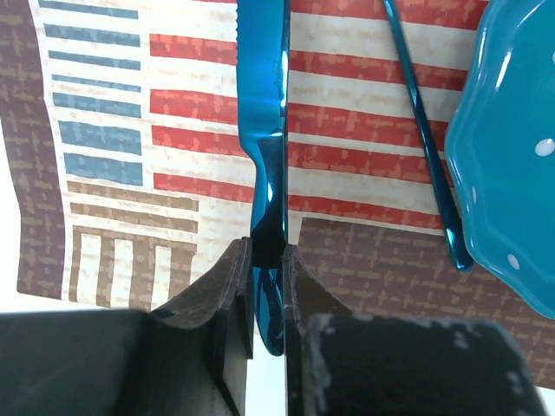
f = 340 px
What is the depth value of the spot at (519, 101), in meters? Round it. About 0.14 m
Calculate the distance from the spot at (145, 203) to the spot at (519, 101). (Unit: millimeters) About 188 mm
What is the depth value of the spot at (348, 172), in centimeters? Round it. About 17 cm
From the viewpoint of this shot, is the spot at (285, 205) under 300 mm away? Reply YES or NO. YES
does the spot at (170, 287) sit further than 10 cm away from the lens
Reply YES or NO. YES
